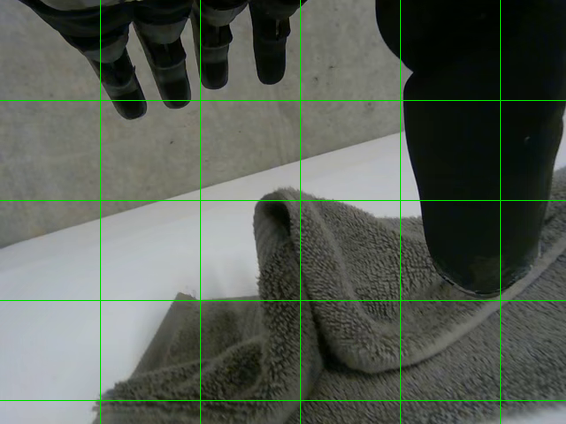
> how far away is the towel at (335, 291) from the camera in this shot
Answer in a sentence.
Along the camera's viewing axis, the towel at (335, 291) is 18.3 centimetres out.
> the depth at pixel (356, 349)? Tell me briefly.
The range from the camera to pixel (356, 349) is 17.4 centimetres.
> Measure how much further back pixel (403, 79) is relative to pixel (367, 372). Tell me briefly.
The extra depth of pixel (403, 79) over pixel (367, 372) is 58.5 centimetres.
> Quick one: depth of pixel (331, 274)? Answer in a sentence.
The distance from the camera to pixel (331, 274) comes out to 18.7 centimetres.
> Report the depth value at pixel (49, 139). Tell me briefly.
The distance between the lens and pixel (49, 139) is 57.7 centimetres.
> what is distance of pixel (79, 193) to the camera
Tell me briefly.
The distance between the lens and pixel (79, 193) is 61.5 centimetres.
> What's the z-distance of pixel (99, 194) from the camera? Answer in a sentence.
Seen from the camera, pixel (99, 194) lies at a depth of 62.7 centimetres.
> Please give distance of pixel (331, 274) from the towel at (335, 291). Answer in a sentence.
distance from pixel (331, 274) to the towel at (335, 291) is roughly 1.0 centimetres
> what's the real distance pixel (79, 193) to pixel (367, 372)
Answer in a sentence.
Measured in 3D, the distance from pixel (79, 193) to pixel (367, 372) is 61.2 centimetres.
